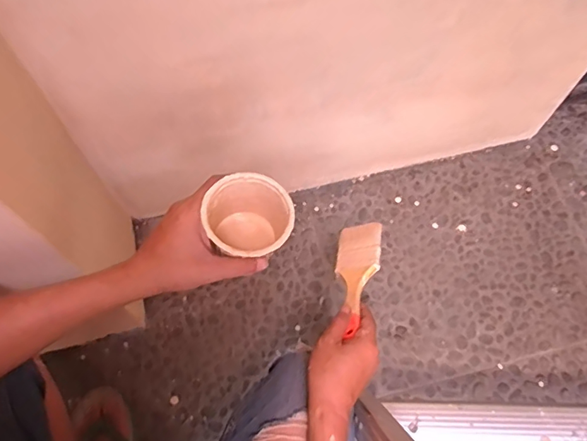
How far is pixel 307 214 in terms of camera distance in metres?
0.92

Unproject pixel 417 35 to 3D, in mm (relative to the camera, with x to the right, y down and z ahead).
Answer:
(163, -243, 623)

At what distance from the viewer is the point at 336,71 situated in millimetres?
654

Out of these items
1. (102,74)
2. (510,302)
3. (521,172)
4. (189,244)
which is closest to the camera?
(189,244)

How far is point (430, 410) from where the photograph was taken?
1.835ft

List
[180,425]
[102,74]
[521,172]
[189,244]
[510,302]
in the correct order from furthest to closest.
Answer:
[521,172] > [510,302] > [180,425] > [102,74] > [189,244]

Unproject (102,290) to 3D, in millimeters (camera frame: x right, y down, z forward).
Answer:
(-182, 67, 451)

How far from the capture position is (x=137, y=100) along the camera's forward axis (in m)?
0.61

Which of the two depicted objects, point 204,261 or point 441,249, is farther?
point 441,249

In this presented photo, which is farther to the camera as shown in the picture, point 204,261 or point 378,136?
point 378,136

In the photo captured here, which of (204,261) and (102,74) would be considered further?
(102,74)

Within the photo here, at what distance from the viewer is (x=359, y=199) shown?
93.9 cm

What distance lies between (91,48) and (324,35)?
10.85 inches

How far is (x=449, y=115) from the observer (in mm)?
843

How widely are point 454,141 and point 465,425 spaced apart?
1.818ft

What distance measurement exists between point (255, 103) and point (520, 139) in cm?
60.2

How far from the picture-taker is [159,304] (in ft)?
2.81

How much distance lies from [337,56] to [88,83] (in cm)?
31.5

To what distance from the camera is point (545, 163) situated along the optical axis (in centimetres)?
96.8

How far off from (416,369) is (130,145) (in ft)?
1.95

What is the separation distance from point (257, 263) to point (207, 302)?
41.7 cm

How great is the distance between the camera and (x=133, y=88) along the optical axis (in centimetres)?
59.2

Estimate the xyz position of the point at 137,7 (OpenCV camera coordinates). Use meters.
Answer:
(-0.163, -0.223, 0.495)
